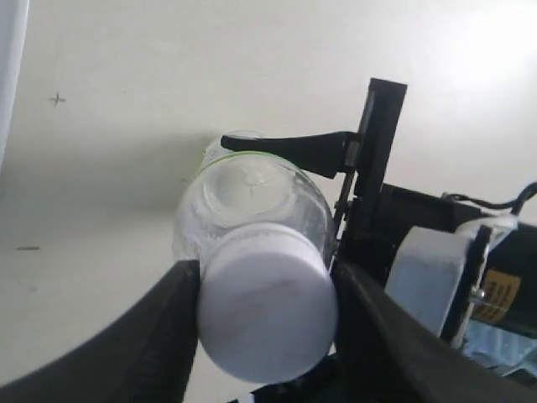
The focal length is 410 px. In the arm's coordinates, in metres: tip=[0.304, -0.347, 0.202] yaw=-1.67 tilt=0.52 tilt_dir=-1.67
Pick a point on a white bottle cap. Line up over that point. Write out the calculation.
White bottle cap: pixel (291, 312)
Spot straight below the gripper: (121, 138)
Offset right in the picture ≈ -0.011 m, after correcting for the viewing angle (in raw pixels, the point is right of the landing spot)
Offset up in the picture ≈ 0.016 m, after correcting for the viewing angle (in raw pixels, the point is below the landing spot)
Picture right, in the arm's axes = (cos(yaw), sin(yaw)) = (cos(-1.67), sin(-1.67)) = (-0.099, -0.995)
Picture up, in the arm's axes = (-sin(yaw), cos(yaw)) = (0.995, -0.099)
Move = offset right * picture right + offset up * picture up = -0.011 * (-0.099, -0.995) + 0.016 * (0.995, -0.099) = (0.017, 0.009) m
New position = tip + move = (0.304, -0.347) + (0.017, 0.009) = (0.321, -0.338) m
Distance to move = sqrt(0.017^2 + 0.009^2) = 0.019 m
Lined up before the move (within 0.02 m)? 0.019 < 0.02, so yes
